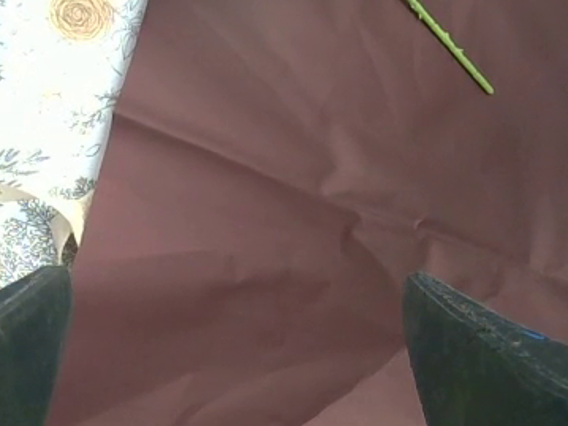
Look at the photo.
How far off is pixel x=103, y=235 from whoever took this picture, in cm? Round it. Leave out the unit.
33
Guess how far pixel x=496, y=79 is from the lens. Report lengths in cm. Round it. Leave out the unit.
50
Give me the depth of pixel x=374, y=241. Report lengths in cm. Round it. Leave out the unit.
44
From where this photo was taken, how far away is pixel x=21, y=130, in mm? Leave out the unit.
339
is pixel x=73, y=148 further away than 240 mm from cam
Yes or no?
yes
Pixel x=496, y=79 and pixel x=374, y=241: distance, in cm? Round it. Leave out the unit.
17
